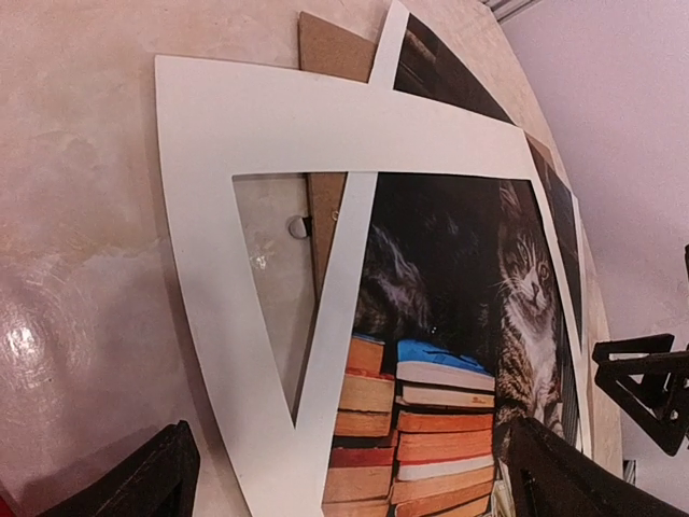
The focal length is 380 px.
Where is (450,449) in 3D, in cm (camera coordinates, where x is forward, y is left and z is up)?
(16.5, -5.1, -9.3)

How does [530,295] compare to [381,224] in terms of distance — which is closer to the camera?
[381,224]

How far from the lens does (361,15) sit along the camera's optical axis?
0.678ft

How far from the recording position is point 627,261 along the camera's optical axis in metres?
0.403

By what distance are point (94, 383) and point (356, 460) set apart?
9.7cm

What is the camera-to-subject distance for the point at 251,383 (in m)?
0.118

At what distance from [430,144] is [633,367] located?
0.196m

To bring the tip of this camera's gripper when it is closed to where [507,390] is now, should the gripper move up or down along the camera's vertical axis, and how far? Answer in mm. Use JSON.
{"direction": "down", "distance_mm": 29}

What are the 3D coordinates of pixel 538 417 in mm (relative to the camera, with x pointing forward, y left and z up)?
(227, -135, -111)

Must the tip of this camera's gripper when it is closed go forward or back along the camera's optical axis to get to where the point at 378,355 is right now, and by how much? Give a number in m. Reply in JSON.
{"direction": "forward", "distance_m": 0.056}

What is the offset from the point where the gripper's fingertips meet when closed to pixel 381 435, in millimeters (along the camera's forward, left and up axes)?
(48, -13, -21)

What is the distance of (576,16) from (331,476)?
56.9 centimetres

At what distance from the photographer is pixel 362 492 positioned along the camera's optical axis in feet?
0.425

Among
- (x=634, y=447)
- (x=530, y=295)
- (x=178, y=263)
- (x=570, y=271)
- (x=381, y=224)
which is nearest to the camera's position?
(x=178, y=263)

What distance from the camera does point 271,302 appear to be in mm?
132

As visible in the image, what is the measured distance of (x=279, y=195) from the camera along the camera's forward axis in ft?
0.469

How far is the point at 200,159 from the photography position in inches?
4.90

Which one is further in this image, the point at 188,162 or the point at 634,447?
the point at 634,447

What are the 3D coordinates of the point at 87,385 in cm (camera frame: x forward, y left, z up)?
(8.8, 7.4, -3.6)

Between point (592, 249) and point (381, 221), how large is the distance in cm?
42.0

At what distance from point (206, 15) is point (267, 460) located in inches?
7.14

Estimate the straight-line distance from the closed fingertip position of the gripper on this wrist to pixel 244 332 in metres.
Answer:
0.051

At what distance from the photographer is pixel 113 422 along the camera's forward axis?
9.0cm

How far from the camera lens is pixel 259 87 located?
146mm

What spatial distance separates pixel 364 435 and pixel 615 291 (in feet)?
1.491

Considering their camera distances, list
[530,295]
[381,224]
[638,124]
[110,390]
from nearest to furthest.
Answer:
[110,390] → [381,224] → [530,295] → [638,124]

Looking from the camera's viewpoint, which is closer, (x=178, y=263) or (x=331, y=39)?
(x=178, y=263)
